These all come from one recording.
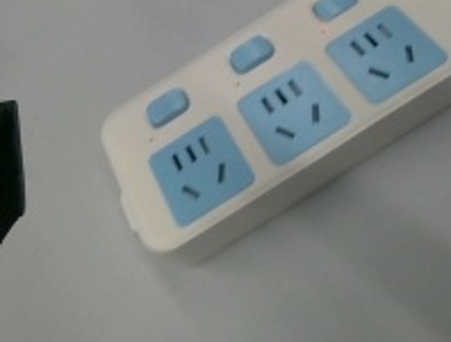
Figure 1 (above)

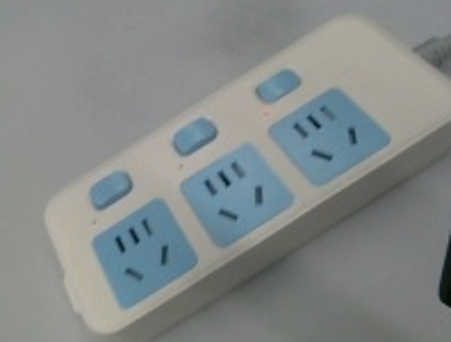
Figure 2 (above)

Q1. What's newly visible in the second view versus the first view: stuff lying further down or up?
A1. up

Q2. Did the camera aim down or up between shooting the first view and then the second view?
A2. up

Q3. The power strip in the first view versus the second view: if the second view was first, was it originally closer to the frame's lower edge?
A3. yes

